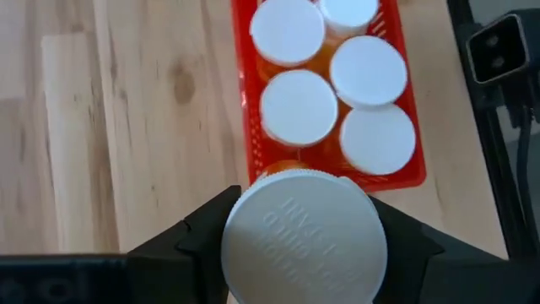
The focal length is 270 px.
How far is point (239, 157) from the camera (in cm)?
22.3
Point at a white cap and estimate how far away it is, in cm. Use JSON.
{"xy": [305, 253], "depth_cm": 7.5}
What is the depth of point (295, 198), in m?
0.075
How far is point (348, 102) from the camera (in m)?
0.164
